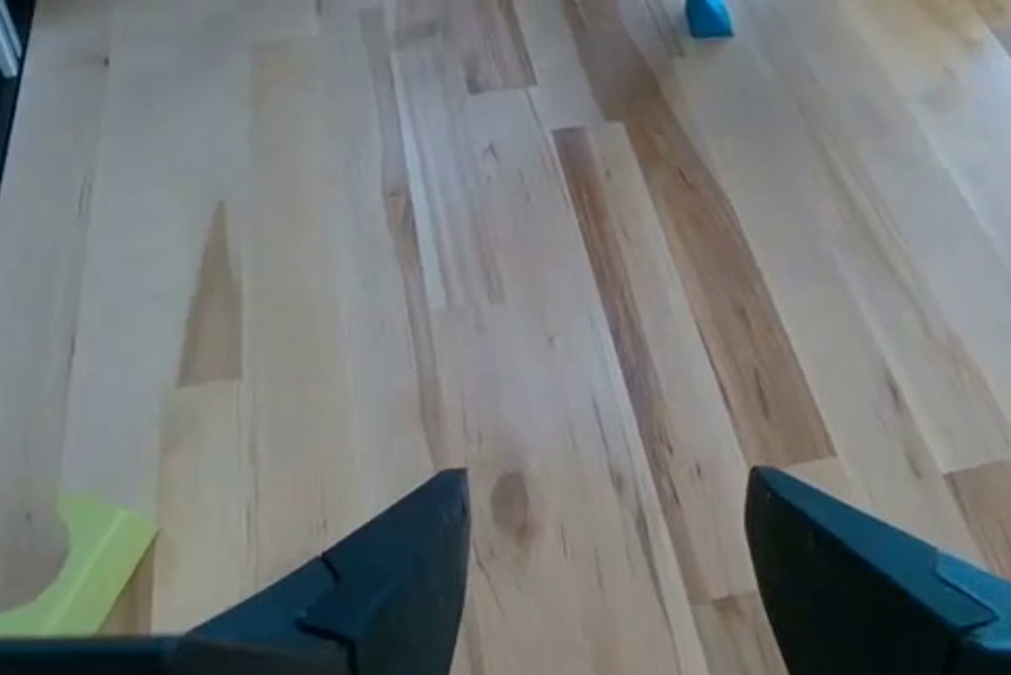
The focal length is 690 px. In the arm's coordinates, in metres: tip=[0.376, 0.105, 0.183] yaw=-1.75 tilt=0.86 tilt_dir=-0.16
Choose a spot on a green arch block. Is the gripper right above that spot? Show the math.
Green arch block: pixel (66, 573)
Going straight down, the gripper lands at: (588, 654)
Gap right in the picture ≈ -0.203 m
Gap up in the picture ≈ 0.024 m
Picture right, in the arm's axes = (cos(yaw), sin(yaw)) = (cos(-1.75), sin(-1.75)) = (-0.178, -0.984)
Picture up, in the arm's axes = (-sin(yaw), cos(yaw)) = (0.984, -0.178)
Move = gap right × picture right + gap up × picture up = -0.203 × (-0.178, -0.984) + 0.024 × (0.984, -0.178) = (0.060, 0.195) m
Goal = tip + move = (0.376, 0.105) + (0.060, 0.195) = (0.436, 0.300) m
Length of the move = √(0.060² + 0.195²) = 0.204 m
Lined up (within 0.02 m)? 0.204 ≥ 0.02, so no
